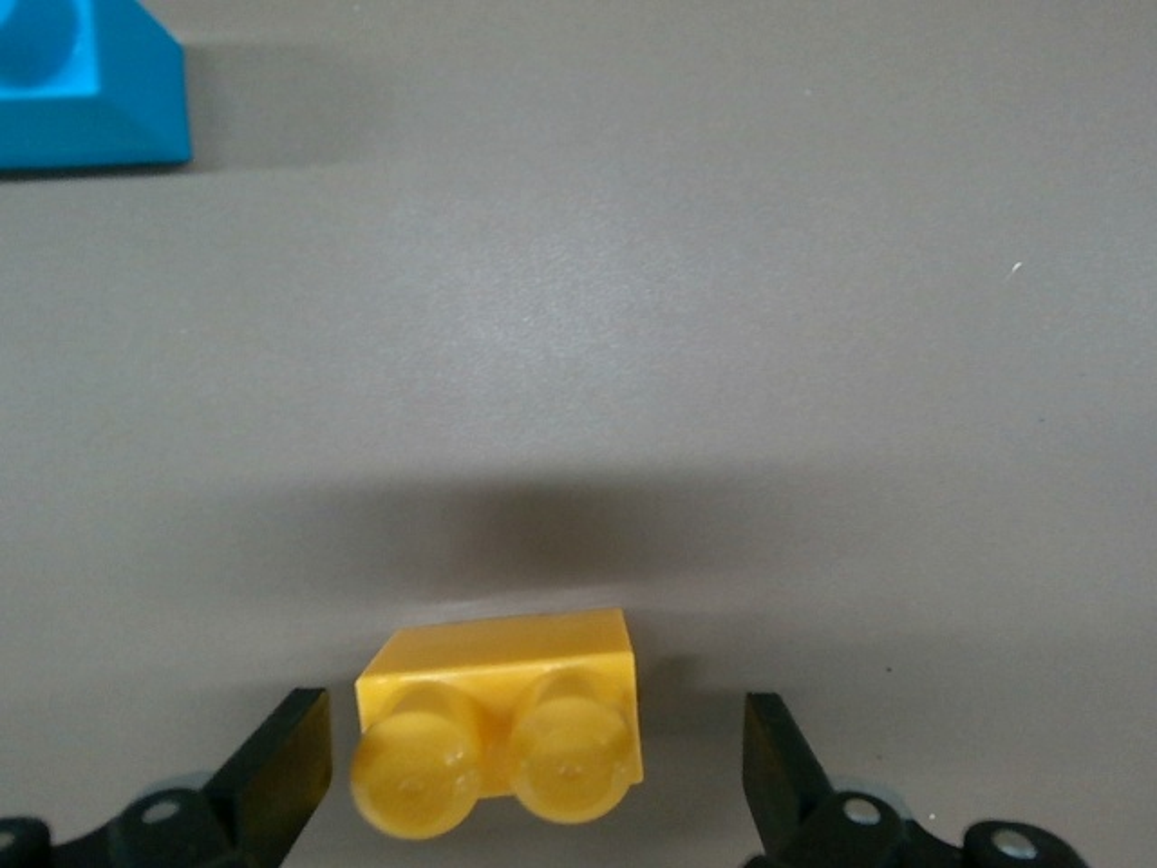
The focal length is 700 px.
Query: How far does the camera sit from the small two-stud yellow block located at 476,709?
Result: About 16.2 cm from the camera.
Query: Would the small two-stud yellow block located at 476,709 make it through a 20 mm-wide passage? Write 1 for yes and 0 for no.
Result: 0
